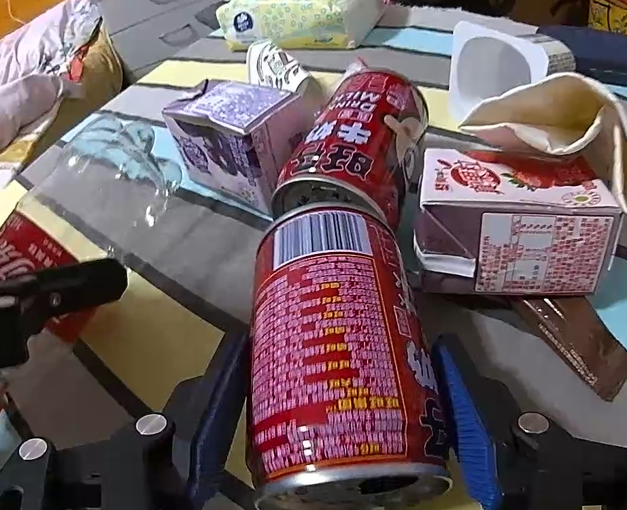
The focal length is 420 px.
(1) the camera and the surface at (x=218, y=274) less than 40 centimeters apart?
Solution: yes
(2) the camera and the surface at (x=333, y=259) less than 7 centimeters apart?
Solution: no
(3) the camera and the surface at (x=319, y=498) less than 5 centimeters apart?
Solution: no
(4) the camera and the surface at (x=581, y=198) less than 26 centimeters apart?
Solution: yes
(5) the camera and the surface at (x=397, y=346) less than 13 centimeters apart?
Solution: yes
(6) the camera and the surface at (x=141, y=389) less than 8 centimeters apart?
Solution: no
